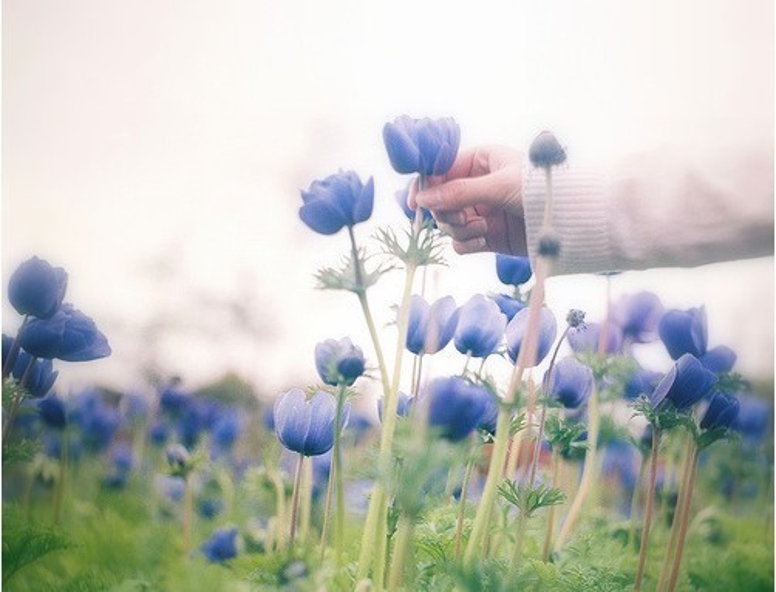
In the real world, how long is the blue flower located at column 65, row 337? -> Estimated 6.9 centimetres.
i need the depth for the long slender stem located at column 385, row 452 -> Somewhere near 94.9 centimetres.
What's the long slender stem located at column 385, row 452's width? -> Looks like 0.6 centimetres.
I want to know how far the blue flower located at column 65, row 337 is from the camera. -> Looks like 108.2 centimetres.
